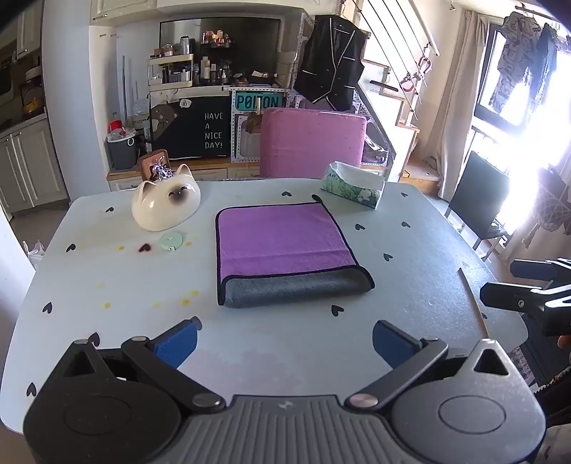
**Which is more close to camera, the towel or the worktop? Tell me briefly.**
It looks like the worktop is nearer.

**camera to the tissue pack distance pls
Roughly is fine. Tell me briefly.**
Depth: 70 cm.

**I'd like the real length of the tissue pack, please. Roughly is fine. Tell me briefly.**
I make the tissue pack about 17 cm.

